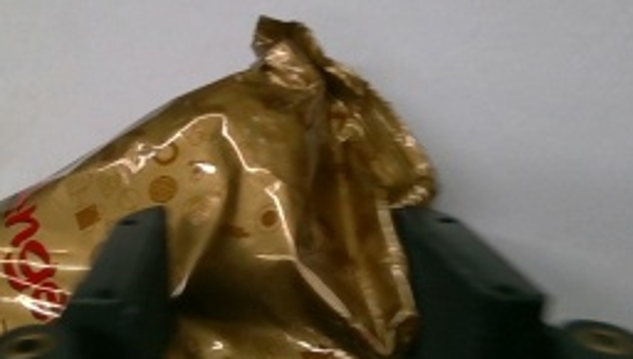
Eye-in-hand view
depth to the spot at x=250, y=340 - 3 inches
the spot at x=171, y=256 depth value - 3 inches
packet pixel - x=248, y=221
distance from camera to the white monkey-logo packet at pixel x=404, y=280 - Not in view
